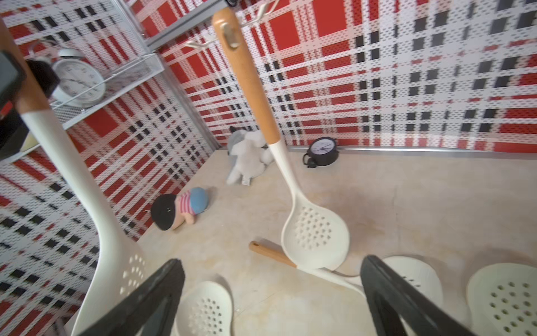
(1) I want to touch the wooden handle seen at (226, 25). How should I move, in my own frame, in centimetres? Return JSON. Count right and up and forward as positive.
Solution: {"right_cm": -3.7, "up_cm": 11.5, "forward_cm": 12.1}
